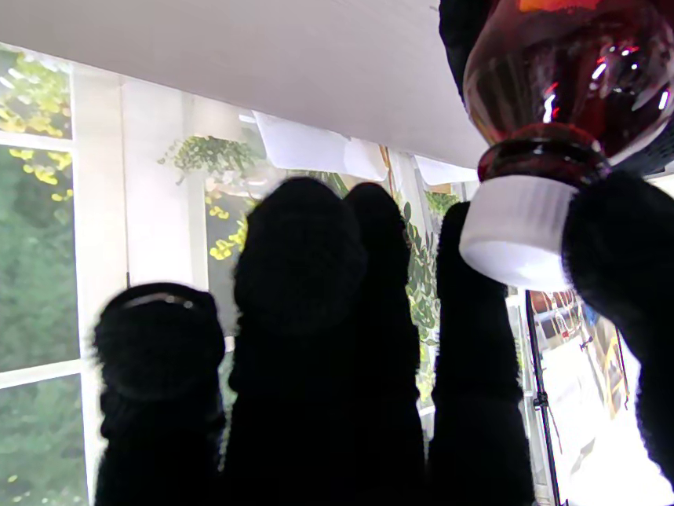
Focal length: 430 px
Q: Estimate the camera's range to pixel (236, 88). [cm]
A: Approx. 49.5 cm.
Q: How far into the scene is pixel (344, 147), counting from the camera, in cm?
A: Approx. 70.6 cm.
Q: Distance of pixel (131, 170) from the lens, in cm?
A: Approx. 44.9 cm.
